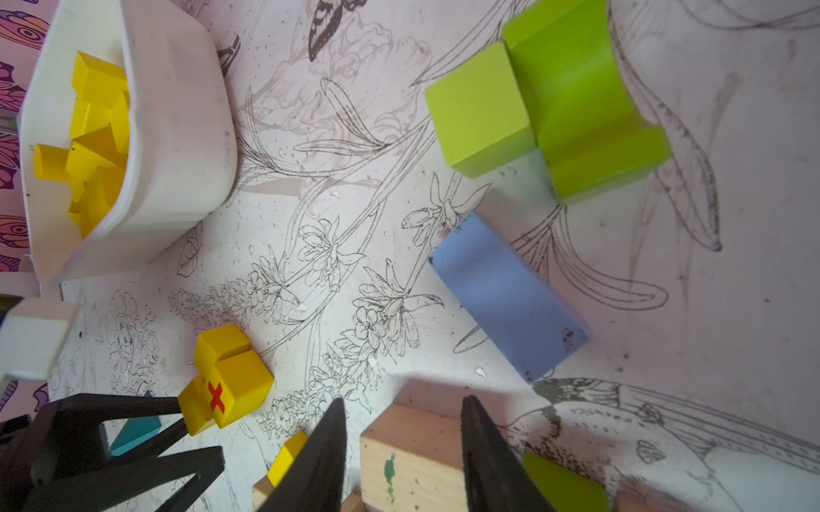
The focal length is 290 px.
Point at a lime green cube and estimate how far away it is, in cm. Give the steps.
Location: (479, 116)
Edges: (434, 127), (521, 97)
Size in pixels = √((521 − 434)² + (127 − 97)²) = 92 px
Physical size ≈ 3.0 cm
Depth = focal length × physical size ÷ size in pixels = 290 × 3.0 ÷ 92 = 9.5 cm
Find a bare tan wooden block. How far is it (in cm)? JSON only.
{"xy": [411, 441], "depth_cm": 12.4}
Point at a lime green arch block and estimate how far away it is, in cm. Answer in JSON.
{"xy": [602, 146], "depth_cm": 8.4}
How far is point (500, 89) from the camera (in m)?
0.095
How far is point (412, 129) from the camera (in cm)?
14.5
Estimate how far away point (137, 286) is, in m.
0.309
